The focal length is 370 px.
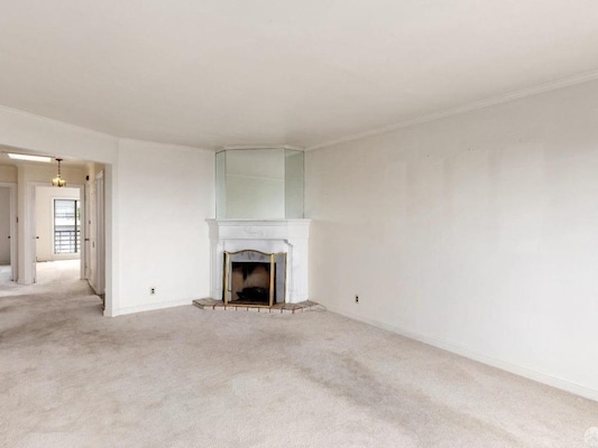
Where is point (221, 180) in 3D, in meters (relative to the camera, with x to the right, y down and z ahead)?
(-1.14, -0.64, 5.50)

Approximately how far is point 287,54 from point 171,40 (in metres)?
0.69

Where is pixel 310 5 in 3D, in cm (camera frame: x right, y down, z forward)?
(5, -105, 179)

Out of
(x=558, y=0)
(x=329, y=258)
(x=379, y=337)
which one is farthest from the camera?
(x=329, y=258)

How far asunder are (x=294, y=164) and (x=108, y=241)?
8.88ft

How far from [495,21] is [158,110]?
2.87 metres

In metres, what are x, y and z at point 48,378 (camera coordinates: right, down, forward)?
(-1.95, 1.20, 2.93)

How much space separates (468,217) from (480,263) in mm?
428

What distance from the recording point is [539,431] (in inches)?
86.6

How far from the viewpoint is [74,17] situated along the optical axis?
192 centimetres

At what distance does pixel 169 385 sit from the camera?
2.81 m

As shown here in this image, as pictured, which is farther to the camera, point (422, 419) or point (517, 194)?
point (517, 194)

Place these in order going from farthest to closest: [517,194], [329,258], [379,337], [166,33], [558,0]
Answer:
[329,258] > [379,337] > [517,194] > [166,33] > [558,0]

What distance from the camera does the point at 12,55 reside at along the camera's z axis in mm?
2396

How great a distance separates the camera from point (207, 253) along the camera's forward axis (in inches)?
221

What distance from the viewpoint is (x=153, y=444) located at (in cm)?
209

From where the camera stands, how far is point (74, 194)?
36.4 ft

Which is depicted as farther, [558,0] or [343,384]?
[343,384]

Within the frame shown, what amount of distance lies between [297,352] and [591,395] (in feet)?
7.50

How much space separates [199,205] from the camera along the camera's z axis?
5.50 meters

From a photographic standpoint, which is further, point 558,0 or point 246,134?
point 246,134

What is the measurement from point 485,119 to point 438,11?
5.61ft

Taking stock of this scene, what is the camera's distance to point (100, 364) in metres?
3.20
